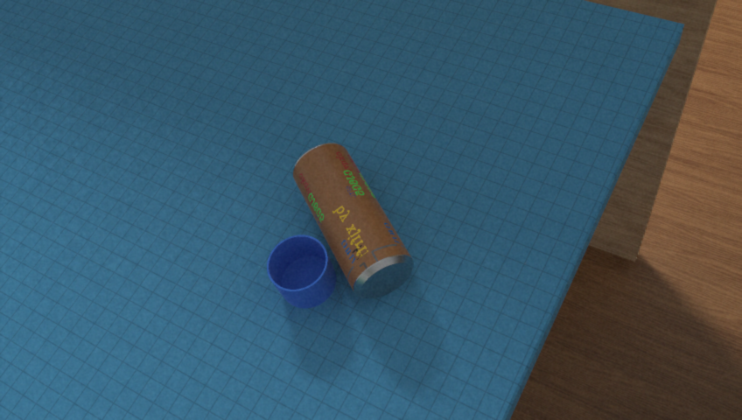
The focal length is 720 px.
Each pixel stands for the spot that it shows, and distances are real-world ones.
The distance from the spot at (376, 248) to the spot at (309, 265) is 8 cm.
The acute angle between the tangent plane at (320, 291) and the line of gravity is 2 deg.
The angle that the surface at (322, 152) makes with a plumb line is 80 deg.
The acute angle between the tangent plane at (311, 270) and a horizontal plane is 0 deg.
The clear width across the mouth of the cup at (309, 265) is 5 cm.
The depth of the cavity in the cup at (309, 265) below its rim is 3 cm.
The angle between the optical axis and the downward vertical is 32 deg.
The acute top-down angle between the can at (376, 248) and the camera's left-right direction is 64 deg.
